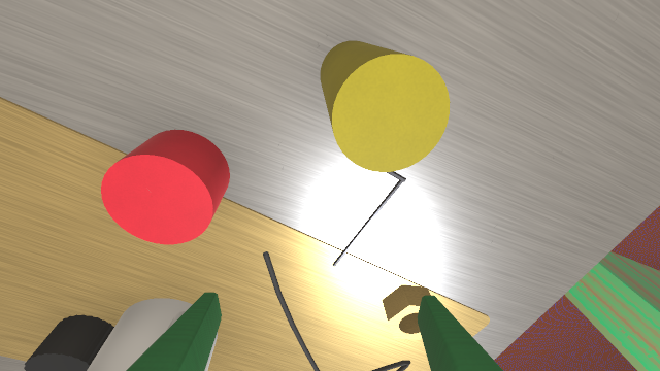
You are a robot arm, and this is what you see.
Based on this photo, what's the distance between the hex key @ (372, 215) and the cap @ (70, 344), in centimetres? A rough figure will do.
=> Straight line: 23 cm.
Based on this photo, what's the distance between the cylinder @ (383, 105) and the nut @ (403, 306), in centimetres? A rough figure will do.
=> Straight line: 19 cm.
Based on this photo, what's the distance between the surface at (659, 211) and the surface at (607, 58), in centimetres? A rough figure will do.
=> Straight line: 182 cm.
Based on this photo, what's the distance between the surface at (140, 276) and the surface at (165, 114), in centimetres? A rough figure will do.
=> Straight line: 13 cm.
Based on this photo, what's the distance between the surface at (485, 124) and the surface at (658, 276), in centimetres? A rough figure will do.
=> Straight line: 198 cm.
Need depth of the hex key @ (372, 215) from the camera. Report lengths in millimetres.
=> Its depth is about 204 mm.
